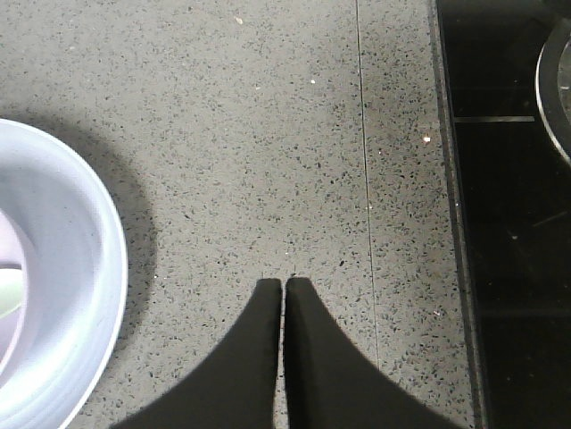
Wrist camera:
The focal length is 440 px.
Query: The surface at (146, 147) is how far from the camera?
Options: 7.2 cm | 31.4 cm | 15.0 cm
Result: 31.4 cm
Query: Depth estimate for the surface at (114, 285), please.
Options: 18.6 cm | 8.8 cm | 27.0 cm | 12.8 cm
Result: 27.0 cm
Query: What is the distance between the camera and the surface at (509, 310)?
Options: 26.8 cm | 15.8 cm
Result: 26.8 cm
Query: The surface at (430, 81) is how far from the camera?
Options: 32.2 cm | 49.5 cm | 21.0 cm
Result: 32.2 cm
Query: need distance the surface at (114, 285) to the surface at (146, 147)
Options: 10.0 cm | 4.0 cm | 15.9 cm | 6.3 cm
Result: 10.0 cm
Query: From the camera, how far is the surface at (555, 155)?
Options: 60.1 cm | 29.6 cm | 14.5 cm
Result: 29.6 cm
